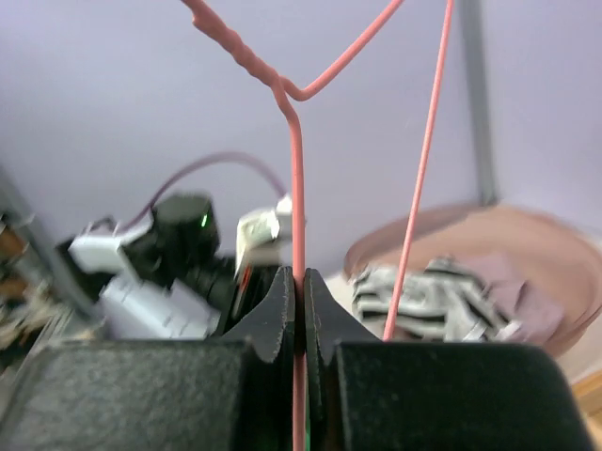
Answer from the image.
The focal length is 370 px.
Along the viewing direction, how far away is the spot at [261, 229]?
341 mm
Estimate how far the spot at [372, 164] lies from the spot at [27, 303] in the physical scene.
1252 mm
The spot at [27, 303] further away than the spot at [30, 124]? (Y/N)
Y
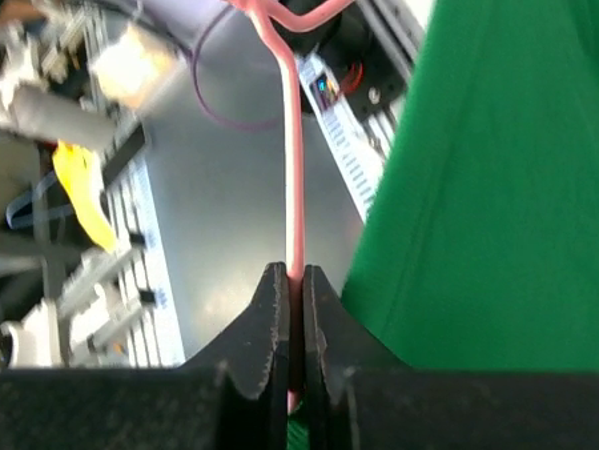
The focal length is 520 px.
Along the viewing direction, how far away is the spot at [245, 43]?
794 mm
Estimate how far the spot at [183, 341] lies from the spot at [245, 43] in the physical scene.
455 mm
The spot at [157, 193] further away than the spot at [183, 341]? (Y/N)
Y
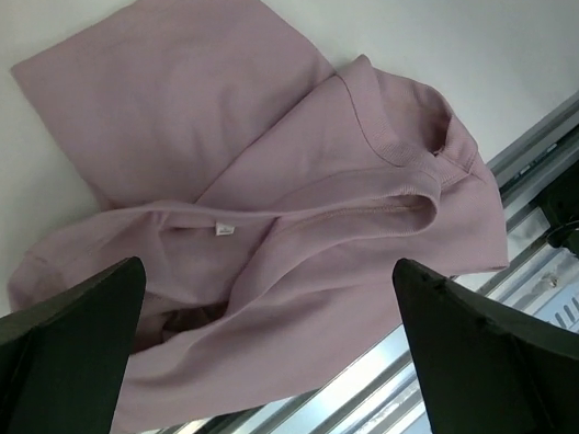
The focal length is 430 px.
Along the viewing direction, how far away is the spot at [34, 208]?
265 mm
Estimate how far the spot at [451, 54] lies from the spot at [125, 343] in the physical scene.
324 mm
The spot at [451, 54] further away than the spot at [286, 262]? (Y/N)
Y
